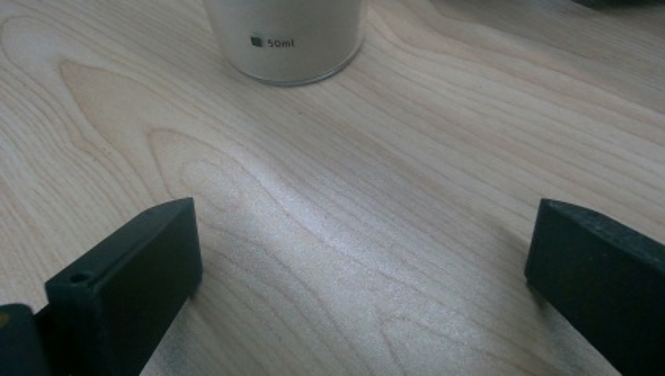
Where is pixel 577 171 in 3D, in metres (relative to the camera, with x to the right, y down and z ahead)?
(0.079, -0.005, 0.109)

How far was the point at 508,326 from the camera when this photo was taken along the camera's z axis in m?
0.09

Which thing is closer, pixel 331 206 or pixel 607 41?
pixel 331 206

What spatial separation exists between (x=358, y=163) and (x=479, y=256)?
0.04m

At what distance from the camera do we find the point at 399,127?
0.12 metres

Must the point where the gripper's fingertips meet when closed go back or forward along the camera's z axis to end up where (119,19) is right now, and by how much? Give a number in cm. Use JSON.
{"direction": "forward", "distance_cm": 3.6}

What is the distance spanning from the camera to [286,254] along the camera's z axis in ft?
0.32

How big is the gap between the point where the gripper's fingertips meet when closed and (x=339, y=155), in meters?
0.02

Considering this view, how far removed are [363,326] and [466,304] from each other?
2.8 centimetres

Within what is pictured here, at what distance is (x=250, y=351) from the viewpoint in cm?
8.5

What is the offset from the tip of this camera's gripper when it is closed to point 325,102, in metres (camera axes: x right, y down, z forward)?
(-0.011, -0.038, 0.012)

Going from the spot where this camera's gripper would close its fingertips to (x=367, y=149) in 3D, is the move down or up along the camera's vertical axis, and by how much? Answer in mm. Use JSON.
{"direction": "up", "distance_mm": 19}

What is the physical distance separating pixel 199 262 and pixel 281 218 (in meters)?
0.03

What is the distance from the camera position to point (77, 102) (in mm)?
126

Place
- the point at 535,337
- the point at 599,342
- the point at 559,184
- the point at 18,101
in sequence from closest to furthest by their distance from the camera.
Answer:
the point at 599,342, the point at 535,337, the point at 559,184, the point at 18,101

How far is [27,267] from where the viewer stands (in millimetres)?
97

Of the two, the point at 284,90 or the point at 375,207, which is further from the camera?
the point at 284,90

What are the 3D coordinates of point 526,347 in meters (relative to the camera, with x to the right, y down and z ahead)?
(0.049, 0.040, 0.085)

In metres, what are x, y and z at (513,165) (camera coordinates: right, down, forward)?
(0.059, -0.007, 0.110)

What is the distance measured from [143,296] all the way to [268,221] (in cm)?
4.4

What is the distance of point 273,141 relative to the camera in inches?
4.57

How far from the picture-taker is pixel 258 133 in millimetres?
118

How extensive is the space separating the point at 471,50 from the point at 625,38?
6.4 cm

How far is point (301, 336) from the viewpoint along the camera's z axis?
0.09m

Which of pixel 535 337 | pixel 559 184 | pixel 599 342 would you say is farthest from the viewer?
pixel 559 184

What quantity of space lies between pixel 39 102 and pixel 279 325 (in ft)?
0.40

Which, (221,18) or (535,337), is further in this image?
(221,18)
